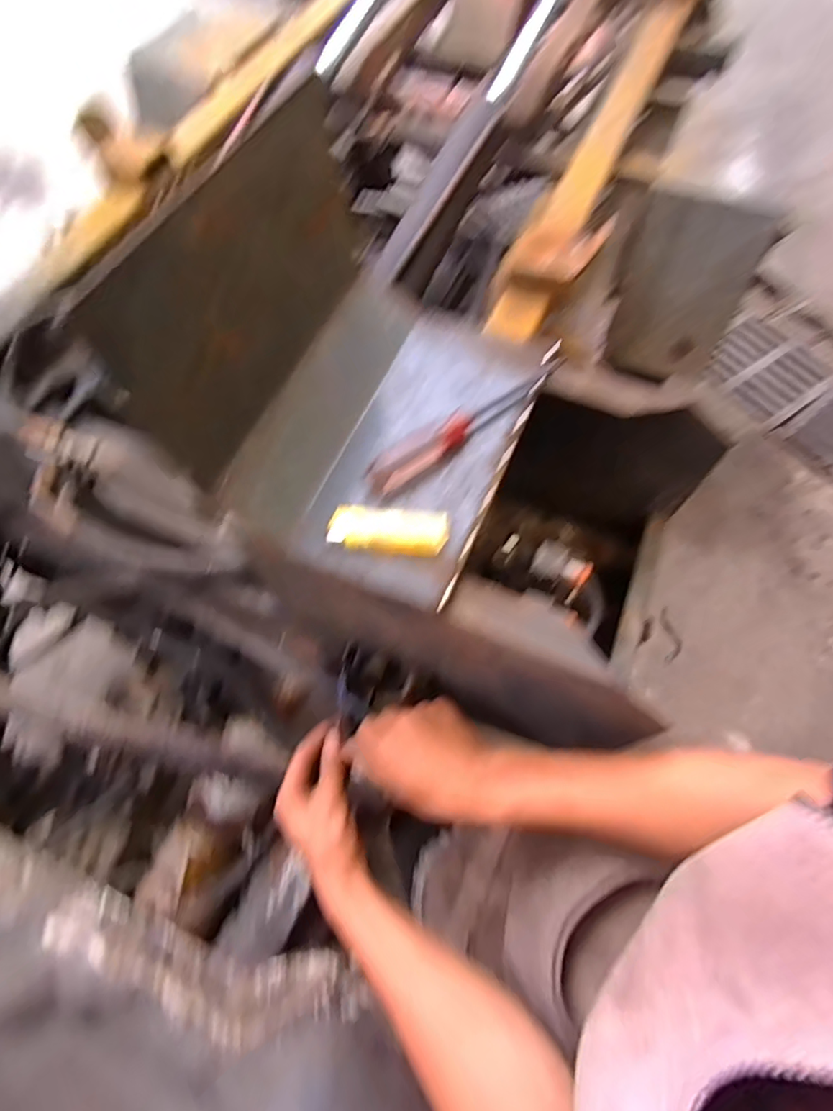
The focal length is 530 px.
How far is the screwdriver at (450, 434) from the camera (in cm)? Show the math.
Edge pixels: (368, 490), (557, 353)
Actual size across the view ≈ 18.0 cm
Size in the image = √((557 − 368)² + (490 − 353)²) = 233 px
Depth = focal length × actual size / size in the image = 530 × 18.0 / 233 = 40.9 cm
